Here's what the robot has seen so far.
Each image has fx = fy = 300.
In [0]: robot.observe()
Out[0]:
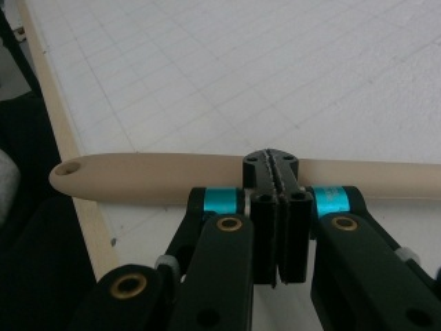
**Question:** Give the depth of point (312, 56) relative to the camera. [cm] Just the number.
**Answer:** 17.2

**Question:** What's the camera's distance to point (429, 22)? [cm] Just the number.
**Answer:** 16.7

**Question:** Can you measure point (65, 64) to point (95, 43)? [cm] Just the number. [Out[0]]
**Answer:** 2.9

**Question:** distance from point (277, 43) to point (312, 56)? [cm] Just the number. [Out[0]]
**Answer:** 2.6

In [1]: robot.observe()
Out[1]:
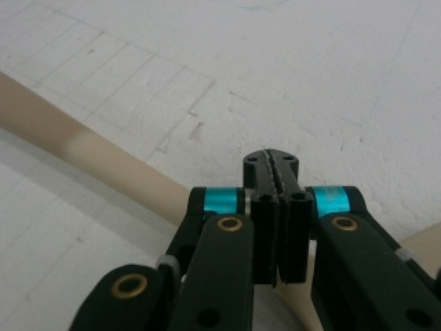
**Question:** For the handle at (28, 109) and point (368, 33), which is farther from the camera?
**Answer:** point (368, 33)

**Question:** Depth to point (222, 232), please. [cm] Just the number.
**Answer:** 6.4

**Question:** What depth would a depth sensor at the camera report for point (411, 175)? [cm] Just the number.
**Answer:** 12.2

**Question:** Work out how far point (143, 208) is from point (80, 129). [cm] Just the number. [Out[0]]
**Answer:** 7.7

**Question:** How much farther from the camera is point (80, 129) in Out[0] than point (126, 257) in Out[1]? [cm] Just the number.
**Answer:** 6.8

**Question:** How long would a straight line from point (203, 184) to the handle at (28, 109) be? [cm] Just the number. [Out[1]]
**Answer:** 8.7

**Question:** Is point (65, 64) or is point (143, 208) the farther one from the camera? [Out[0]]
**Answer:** point (65, 64)

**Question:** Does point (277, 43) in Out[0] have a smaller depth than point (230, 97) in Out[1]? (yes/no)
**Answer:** no

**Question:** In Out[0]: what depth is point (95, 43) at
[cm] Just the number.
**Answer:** 24.0

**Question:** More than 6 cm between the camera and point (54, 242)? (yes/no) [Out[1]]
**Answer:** yes

